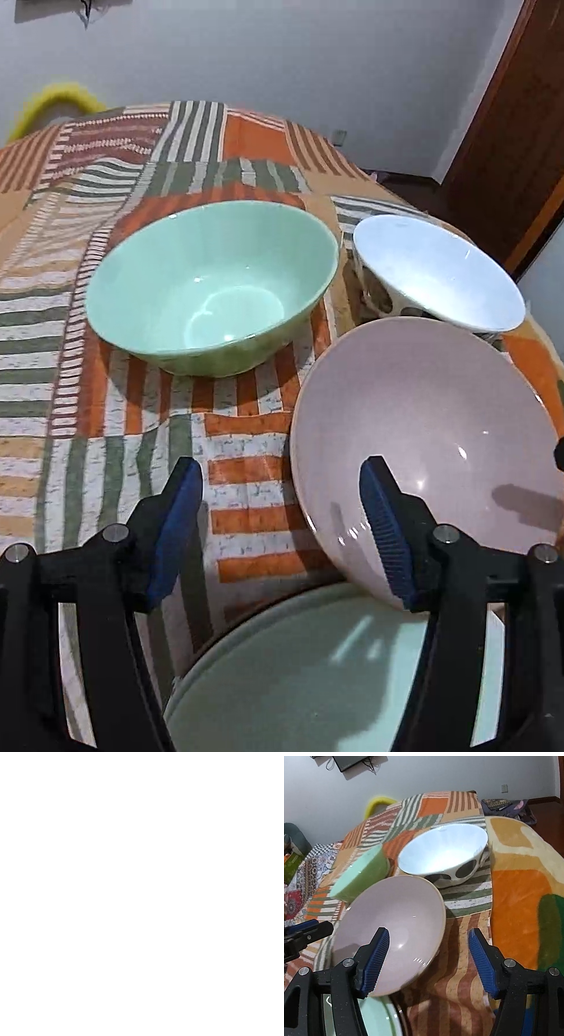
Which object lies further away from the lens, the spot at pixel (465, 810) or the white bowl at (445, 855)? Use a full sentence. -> Between the spot at pixel (465, 810) and the white bowl at (445, 855), the greater distance from the camera belongs to the spot at pixel (465, 810).
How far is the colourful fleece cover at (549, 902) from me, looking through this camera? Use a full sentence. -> From the viewpoint of this photo, the colourful fleece cover at (549, 902) is 16.0 centimeters away.
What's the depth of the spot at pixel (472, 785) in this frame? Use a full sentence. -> The spot at pixel (472, 785) appears at a camera distance of 122.1 centimeters.
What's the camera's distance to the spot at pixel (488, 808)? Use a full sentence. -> Relative to the camera, the spot at pixel (488, 808) sits at a depth of 117.3 centimeters.
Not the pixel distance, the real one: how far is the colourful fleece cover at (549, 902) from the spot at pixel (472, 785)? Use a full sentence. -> Going straight from the colourful fleece cover at (549, 902) to the spot at pixel (472, 785) covers 153.1 centimeters.
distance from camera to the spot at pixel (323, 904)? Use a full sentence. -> The distance between the lens and the spot at pixel (323, 904) is 38.4 centimeters.
